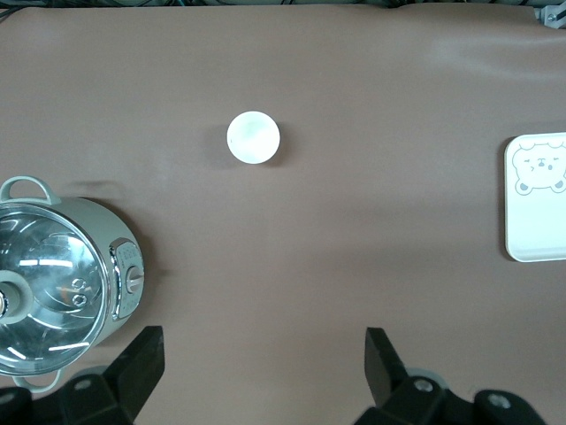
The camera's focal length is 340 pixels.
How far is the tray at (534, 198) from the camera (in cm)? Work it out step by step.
Actual span ~ 22.2 cm
Edges: (535, 134), (535, 261)
Span in the image = 261 - 134 = 127 px
Depth = focal length * actual span / span in the image = 340 * 22.2 / 127 = 59.4 cm
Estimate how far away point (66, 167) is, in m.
0.586
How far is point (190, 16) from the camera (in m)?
0.571
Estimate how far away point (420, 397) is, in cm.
10.1
